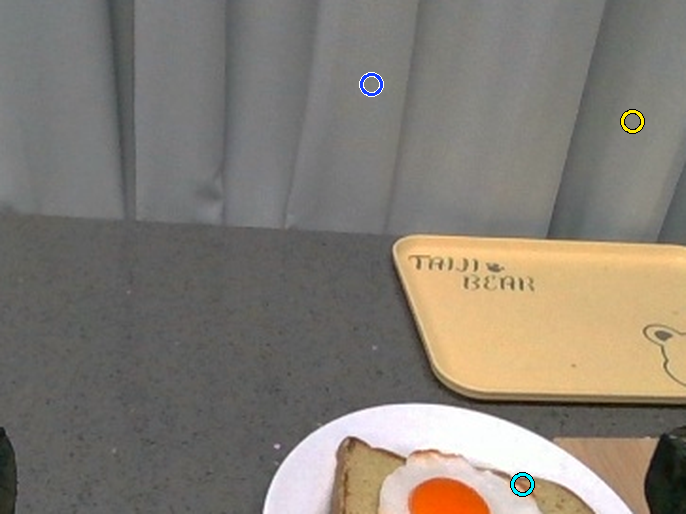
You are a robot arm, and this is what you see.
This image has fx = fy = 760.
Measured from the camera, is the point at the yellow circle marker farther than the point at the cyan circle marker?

Yes

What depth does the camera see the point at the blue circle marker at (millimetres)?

About 680 millimetres

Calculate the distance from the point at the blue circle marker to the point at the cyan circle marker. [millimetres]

About 403 millimetres

